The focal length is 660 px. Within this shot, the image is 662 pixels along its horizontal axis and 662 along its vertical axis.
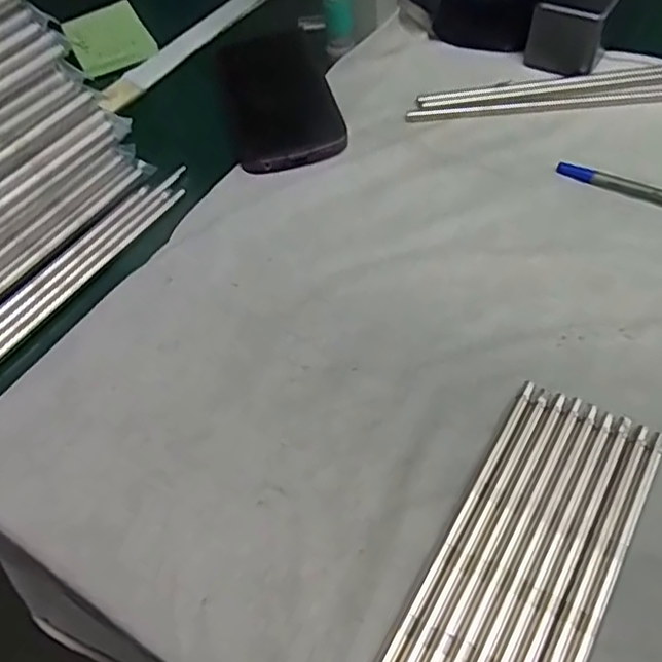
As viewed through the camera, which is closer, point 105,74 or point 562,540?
point 562,540

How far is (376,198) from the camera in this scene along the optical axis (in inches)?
17.08

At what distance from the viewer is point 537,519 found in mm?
294

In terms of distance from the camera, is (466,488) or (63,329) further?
(63,329)

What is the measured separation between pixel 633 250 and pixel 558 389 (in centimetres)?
11.5

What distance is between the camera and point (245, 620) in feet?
0.921

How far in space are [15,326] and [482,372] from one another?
0.275 metres

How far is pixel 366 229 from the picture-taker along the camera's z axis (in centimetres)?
41.9

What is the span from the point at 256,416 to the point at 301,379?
0.107 feet

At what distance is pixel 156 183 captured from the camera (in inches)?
18.29

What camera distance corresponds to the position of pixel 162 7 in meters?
0.626

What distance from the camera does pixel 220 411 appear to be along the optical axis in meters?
0.347

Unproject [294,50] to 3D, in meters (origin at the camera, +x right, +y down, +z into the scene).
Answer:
(-0.031, -0.236, 0.552)

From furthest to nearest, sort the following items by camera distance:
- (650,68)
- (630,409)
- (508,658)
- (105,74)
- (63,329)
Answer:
1. (105,74)
2. (650,68)
3. (63,329)
4. (630,409)
5. (508,658)

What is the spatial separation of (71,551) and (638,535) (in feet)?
0.845

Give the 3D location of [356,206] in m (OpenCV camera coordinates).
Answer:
(0.017, -0.082, 0.432)

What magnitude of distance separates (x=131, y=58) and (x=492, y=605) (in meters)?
0.516

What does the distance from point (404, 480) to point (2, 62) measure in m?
0.307

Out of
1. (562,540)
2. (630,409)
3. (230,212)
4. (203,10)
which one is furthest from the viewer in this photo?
(203,10)

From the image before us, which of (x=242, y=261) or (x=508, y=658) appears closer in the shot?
(x=508, y=658)

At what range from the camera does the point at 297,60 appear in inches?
21.31

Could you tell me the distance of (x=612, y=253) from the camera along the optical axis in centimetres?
39.1

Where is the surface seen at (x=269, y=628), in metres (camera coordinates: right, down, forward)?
(-0.026, 0.126, 0.277)
